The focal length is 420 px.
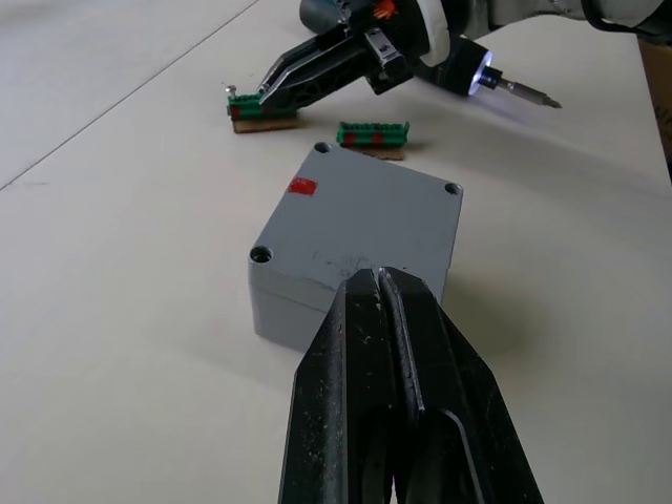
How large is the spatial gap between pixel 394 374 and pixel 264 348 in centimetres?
12.3

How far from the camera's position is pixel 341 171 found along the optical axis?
18.0 cm

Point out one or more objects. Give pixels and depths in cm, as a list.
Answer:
- electric screwdriver (486, 82): 32.2 cm
- lid (361, 230): 15.9 cm

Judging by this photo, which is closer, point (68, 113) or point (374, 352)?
point (374, 352)

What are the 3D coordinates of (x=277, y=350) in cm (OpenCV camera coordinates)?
(-2.6, 4.2, 17.8)

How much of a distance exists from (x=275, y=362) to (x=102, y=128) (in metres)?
0.19

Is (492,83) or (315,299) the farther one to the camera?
(492,83)

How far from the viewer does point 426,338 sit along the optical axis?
0.218ft

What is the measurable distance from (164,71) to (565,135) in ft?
1.02

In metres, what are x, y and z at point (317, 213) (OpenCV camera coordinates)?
(-0.008, -0.016, 0.162)

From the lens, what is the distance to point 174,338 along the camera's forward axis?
17.2 cm

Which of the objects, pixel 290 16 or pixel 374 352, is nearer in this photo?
pixel 374 352

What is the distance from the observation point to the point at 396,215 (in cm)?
16.7

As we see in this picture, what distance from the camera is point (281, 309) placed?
15.9 cm

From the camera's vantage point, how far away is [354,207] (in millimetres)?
167

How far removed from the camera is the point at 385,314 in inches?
2.94

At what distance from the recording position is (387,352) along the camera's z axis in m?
0.07

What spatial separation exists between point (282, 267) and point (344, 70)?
0.511 feet
